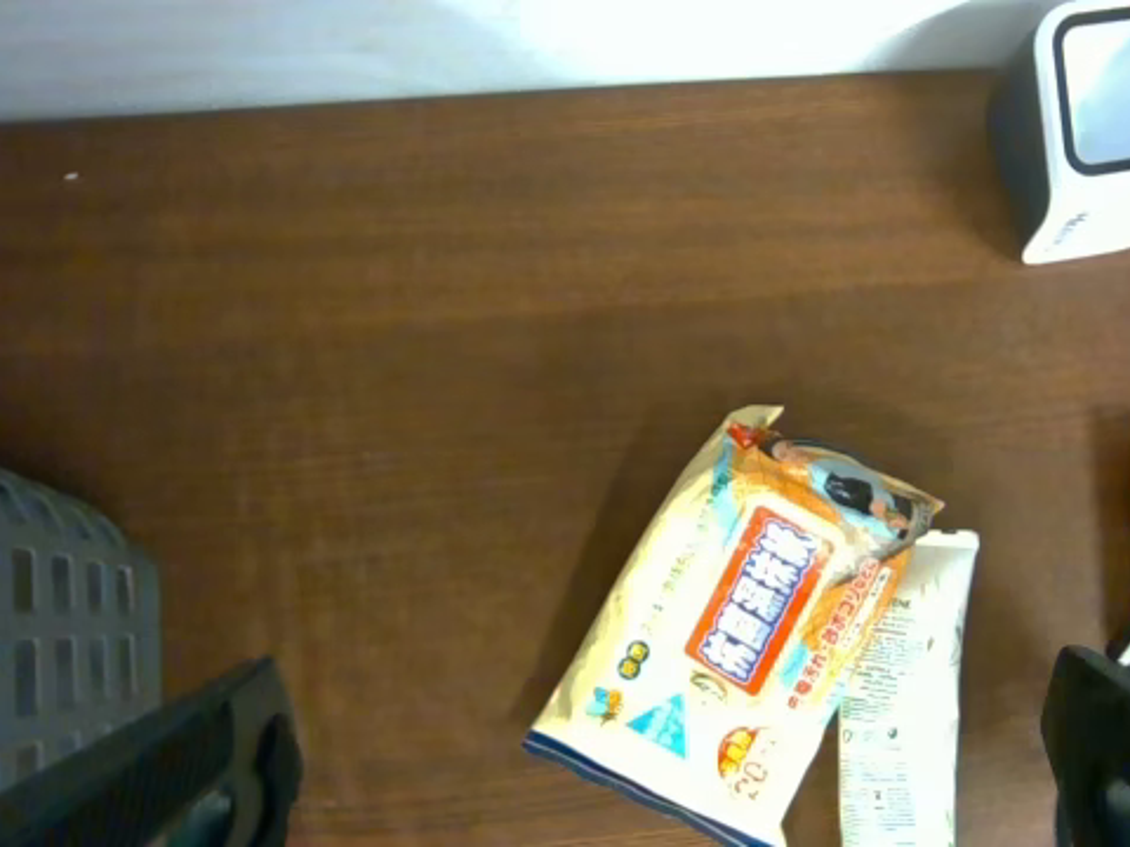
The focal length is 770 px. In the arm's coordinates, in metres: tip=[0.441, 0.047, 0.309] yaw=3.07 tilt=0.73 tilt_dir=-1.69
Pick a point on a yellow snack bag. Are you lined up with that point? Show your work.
Yellow snack bag: at (688, 709)
Spot straight below the gripper: (643, 651)
Gap right in the picture ≈ 0.022 m
Gap up in the picture ≈ -0.026 m
Picture right, in the arm's axes = (cos(yaw), sin(yaw)) = (cos(3.07), sin(3.07)) = (-0.997, 0.072)
Picture up, in the arm's axes = (-sin(yaw), cos(yaw)) = (-0.072, -0.997)
Move = gap right * picture right + gap up * picture up = 0.022 * (-0.997, 0.072) + (-0.026) * (-0.072, -0.997) = (-0.020, 0.028) m
New position = tip + move = (0.441, 0.047) + (-0.020, 0.028) = (0.421, 0.075) m
Length of the move = sqrt((-0.020)^2 + 0.028^2) = 0.034 m
Lined up (within 0.02 m)? 0.034 >= 0.02, so no
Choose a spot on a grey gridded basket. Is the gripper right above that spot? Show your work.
Grey gridded basket: at (36, 577)
Spot straight below the gripper: (643, 651)
Gap right in the picture ≈ -0.241 m
Gap up in the picture ≈ 0.026 m
Picture right, in the arm's axes = (cos(yaw), sin(yaw)) = (cos(3.07), sin(3.07)) = (-0.997, 0.072)
Picture up, in the arm's axes = (-sin(yaw), cos(yaw)) = (-0.072, -0.997)
Move = gap right * picture right + gap up * picture up = -0.241 * (-0.997, 0.072) + 0.026 * (-0.072, -0.997) = (0.238, -0.043) m
New position = tip + move = (0.441, 0.047) + (0.238, -0.043) = (0.679, 0.004) m
Length of the move = sqrt(0.238^2 + (-0.043)^2) = 0.242 m
Lined up (within 0.02 m)? 0.242 >= 0.02, so no
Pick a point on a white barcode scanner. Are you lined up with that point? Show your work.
White barcode scanner: at (1091, 104)
Spot straight below the gripper: (643, 651)
Gap right in the picture ≈ 0.234 m
Gap up in the picture ≈ 0.288 m
Picture right, in the arm's axes = (cos(yaw), sin(yaw)) = (cos(3.07), sin(3.07)) = (-0.997, 0.072)
Picture up, in the arm's axes = (-sin(yaw), cos(yaw)) = (-0.072, -0.997)
Move = gap right * picture right + gap up * picture up = 0.234 * (-0.997, 0.072) + 0.288 * (-0.072, -0.997) = (-0.254, -0.270) m
New position = tip + move = (0.441, 0.047) + (-0.254, -0.270) = (0.187, -0.223) m
Length of the move = sqrt((-0.254)^2 + (-0.270)^2) = 0.371 m
Lined up (within 0.02 m)? 0.371 >= 0.02, so no
